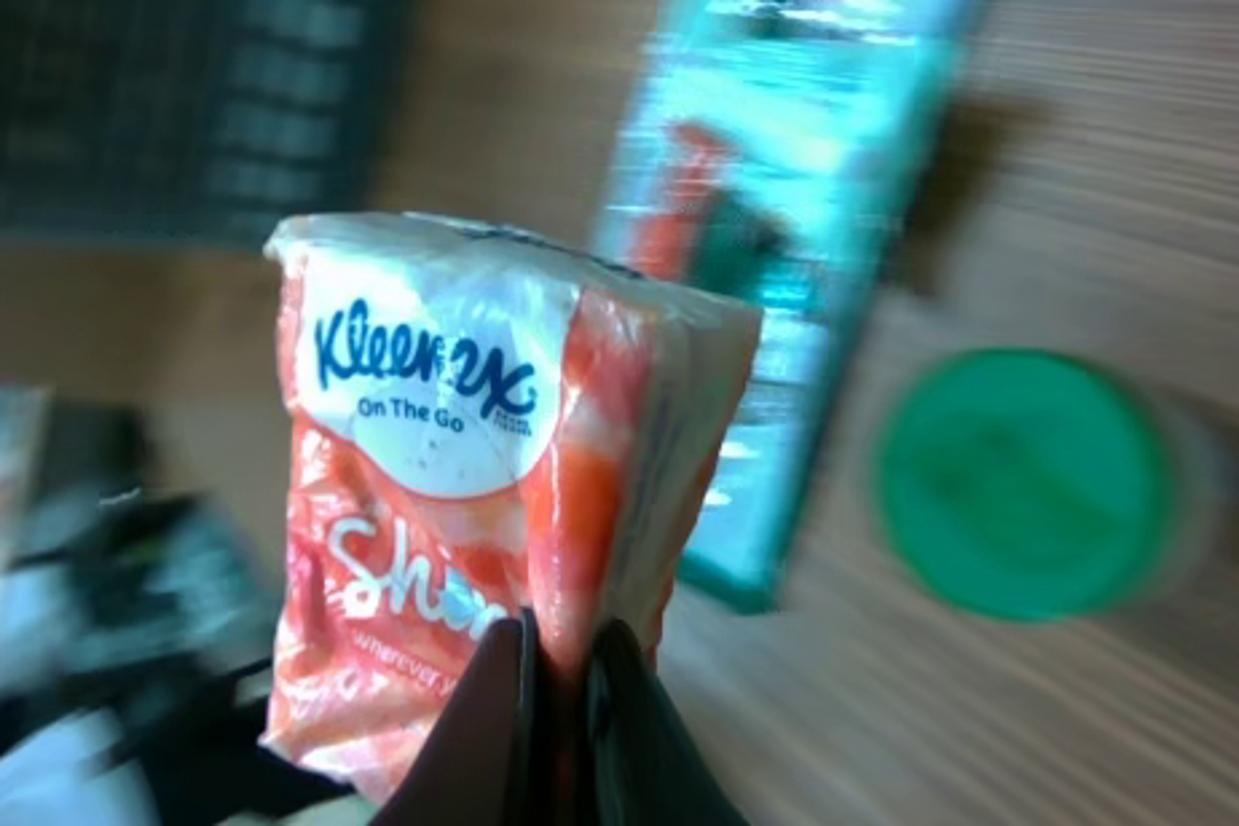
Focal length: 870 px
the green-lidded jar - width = 60 millimetres.
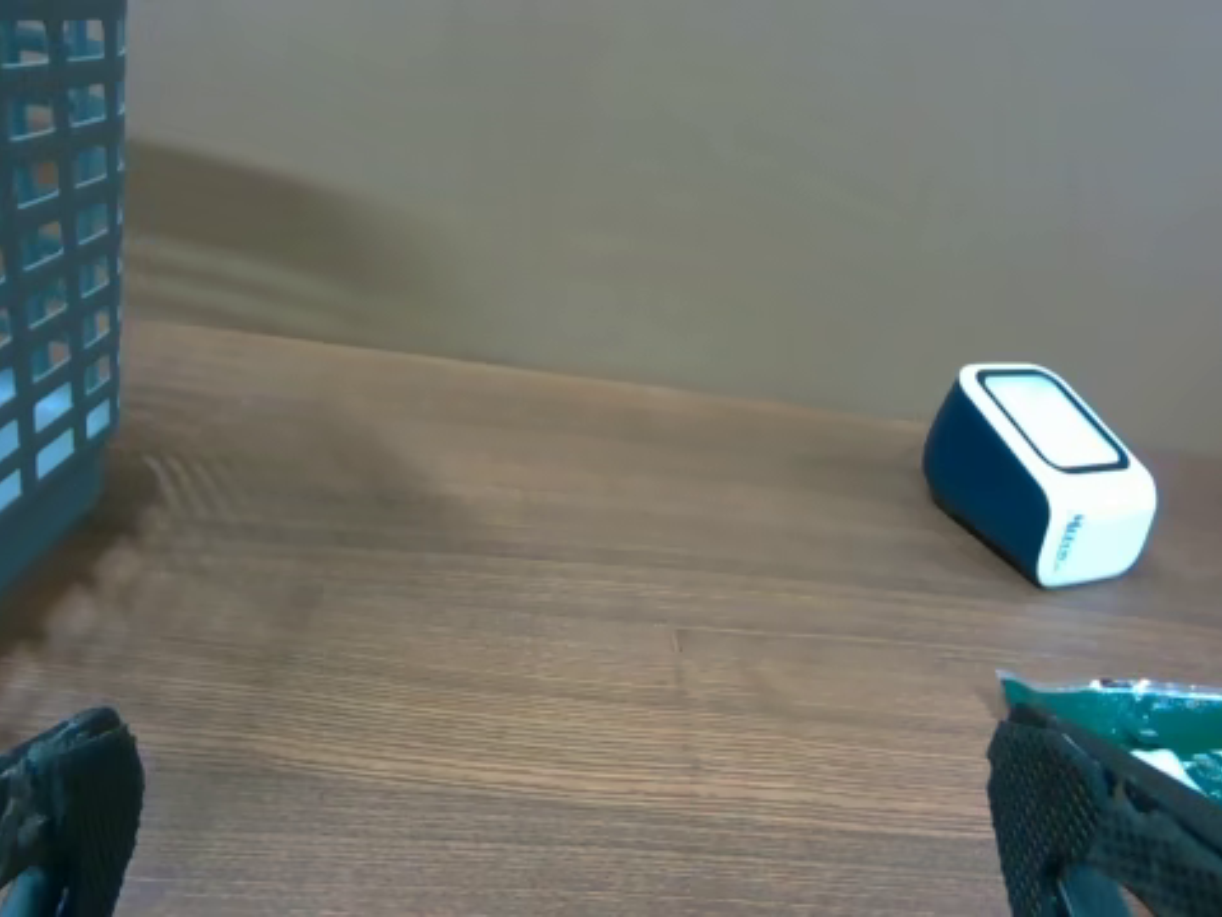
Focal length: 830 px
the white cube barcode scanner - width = 139 millimetres.
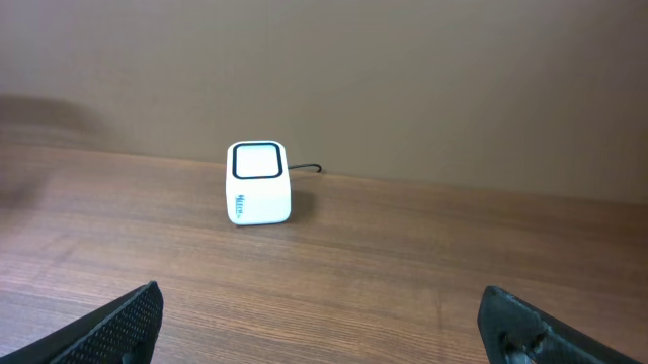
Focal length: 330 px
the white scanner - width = 87 millimetres.
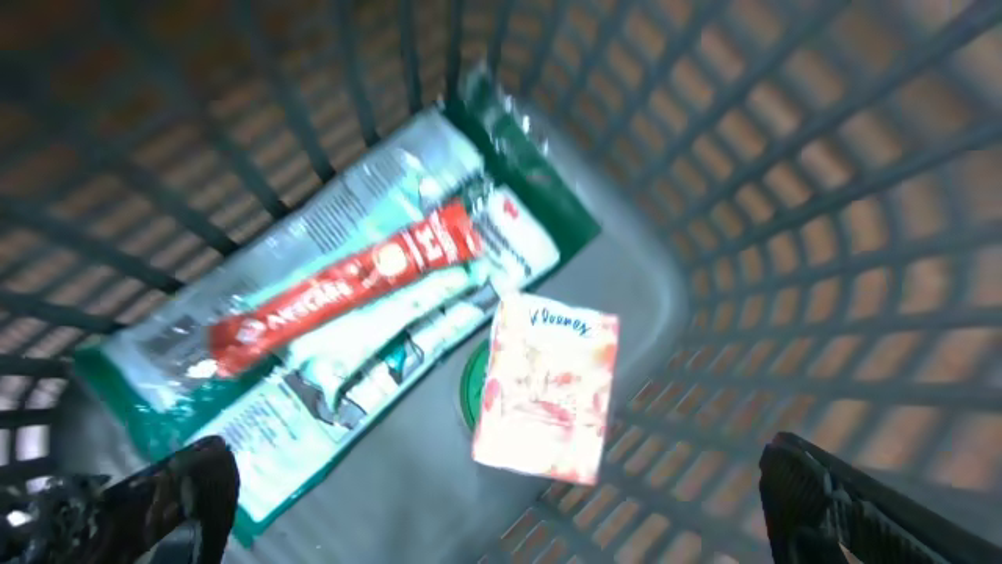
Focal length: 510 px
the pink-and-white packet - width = 55 millimetres.
